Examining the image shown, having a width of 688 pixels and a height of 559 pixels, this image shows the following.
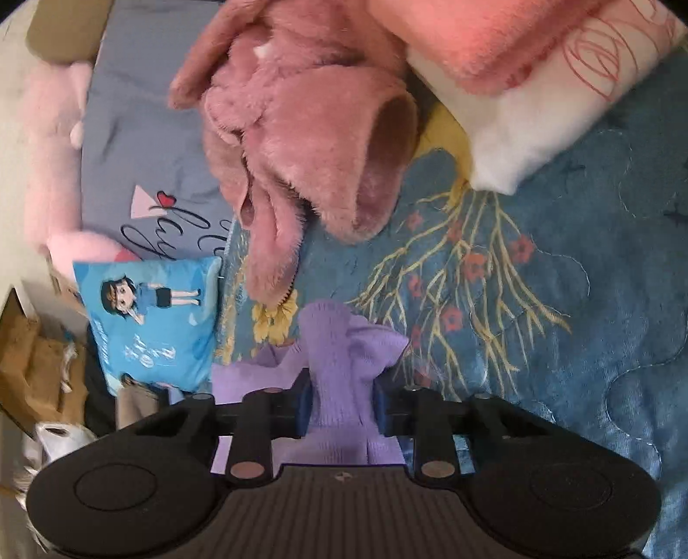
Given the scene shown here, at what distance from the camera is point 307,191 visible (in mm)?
192

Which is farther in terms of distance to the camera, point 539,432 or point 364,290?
point 364,290

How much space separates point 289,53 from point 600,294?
9.85 inches

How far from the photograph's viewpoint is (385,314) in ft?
0.533

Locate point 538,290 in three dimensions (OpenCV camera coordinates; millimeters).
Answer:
(65, 3, 95)

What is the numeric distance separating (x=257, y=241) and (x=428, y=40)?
0.779 ft

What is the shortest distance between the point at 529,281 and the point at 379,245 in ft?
0.312

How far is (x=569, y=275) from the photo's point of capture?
8.5 cm

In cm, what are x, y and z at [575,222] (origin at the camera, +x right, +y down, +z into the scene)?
(7.6, -2.0, 8.6)

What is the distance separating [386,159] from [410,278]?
0.067 metres

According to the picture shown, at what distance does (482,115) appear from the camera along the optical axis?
102mm

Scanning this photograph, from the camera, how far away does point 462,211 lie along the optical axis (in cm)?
13.2

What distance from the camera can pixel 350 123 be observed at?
0.158 metres

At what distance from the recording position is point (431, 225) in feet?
0.481

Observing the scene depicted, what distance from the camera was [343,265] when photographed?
21.3 cm

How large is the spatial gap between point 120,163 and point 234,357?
48.4 cm

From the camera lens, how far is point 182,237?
67.9 cm

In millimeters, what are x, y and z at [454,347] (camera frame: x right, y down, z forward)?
(44, 26, 121)

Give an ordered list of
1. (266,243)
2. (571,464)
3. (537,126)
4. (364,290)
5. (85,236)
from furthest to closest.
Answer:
(85,236) > (266,243) > (364,290) > (537,126) > (571,464)

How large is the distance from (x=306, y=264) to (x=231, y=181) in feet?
0.622

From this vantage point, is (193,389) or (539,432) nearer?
(539,432)

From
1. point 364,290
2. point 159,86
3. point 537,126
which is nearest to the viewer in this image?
point 537,126

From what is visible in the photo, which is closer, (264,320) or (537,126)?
(537,126)
